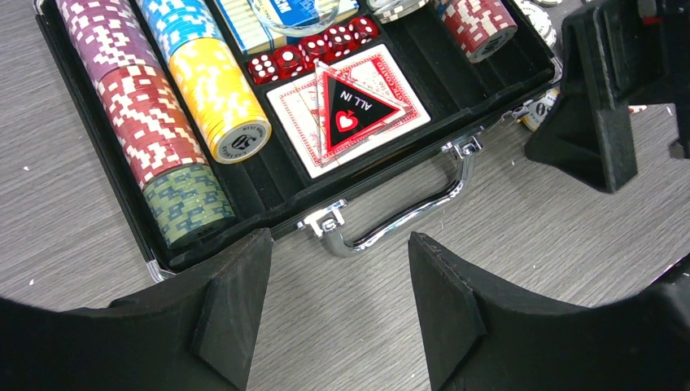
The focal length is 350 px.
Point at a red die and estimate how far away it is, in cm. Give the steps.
Position in the image: (262, 68)
Edge pixels: (249, 72), (275, 65)
Apparent size = sqrt((275 - 249)^2 + (72 - 65)^2) = 27 px
Real size: about 1.7 cm
Distance from the camera = focal length * real size / apparent size = 350 * 1.7 / 27 = 22.0 cm
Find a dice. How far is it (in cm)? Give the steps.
Position in the image: (288, 57)
Edge pixels: (285, 45), (294, 76)
Apparent size = sqrt((294 - 285)^2 + (76 - 45)^2) = 32 px
Real size: about 2.1 cm
Distance from the camera = focal length * real size / apparent size = 350 * 2.1 / 32 = 23.0 cm
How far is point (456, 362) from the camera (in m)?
0.087
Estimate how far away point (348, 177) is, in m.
0.212
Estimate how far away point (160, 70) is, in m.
0.211
